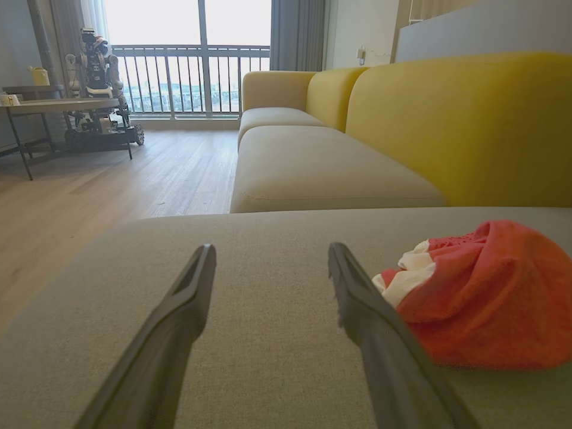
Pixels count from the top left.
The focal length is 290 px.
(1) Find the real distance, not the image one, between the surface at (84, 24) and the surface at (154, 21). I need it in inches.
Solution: around 28.2 inches
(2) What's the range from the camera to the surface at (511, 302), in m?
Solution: around 0.237 metres
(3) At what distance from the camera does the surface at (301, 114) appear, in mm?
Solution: around 1992 millimetres
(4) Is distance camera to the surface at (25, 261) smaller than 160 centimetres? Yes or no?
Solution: yes
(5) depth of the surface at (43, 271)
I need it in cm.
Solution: around 94.1 centimetres
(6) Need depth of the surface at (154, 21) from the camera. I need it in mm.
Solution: around 3096 millimetres
